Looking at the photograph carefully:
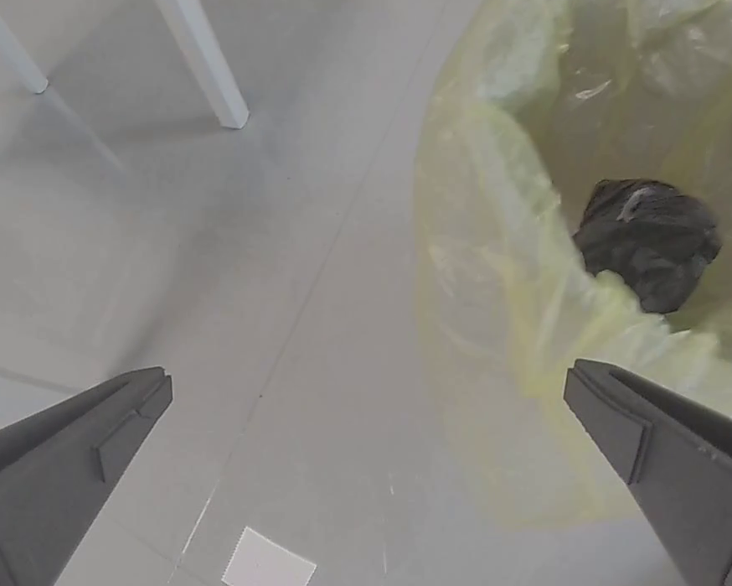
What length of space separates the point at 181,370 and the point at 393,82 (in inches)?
15.12

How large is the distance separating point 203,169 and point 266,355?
0.22 m

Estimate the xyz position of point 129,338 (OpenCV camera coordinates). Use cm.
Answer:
(-22.7, 5.4, 40.1)

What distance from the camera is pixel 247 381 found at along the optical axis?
38.2cm

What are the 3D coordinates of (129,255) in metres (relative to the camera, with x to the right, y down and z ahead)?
(-0.249, -0.029, 0.428)

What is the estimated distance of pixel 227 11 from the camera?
541 mm

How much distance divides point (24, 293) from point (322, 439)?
366mm

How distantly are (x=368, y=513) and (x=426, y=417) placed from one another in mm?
88

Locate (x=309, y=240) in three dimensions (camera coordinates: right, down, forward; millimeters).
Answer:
(-54, -49, 417)

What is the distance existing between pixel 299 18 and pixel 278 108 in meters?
0.17

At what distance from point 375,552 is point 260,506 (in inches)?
3.78

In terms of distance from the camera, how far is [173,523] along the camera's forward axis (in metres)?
0.35

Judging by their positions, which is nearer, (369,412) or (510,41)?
(510,41)

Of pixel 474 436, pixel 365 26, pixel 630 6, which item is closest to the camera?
pixel 630 6

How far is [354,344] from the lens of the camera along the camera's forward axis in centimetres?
38.5

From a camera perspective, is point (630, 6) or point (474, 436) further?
point (474, 436)

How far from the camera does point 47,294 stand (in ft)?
1.38

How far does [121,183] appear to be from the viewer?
45.6 cm

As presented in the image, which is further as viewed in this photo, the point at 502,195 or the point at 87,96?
the point at 87,96

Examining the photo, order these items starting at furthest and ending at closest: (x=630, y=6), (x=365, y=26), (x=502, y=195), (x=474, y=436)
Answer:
(x=365, y=26) > (x=474, y=436) > (x=630, y=6) > (x=502, y=195)

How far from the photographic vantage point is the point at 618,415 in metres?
0.08

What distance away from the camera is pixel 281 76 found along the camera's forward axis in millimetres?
486

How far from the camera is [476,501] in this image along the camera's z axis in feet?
1.10
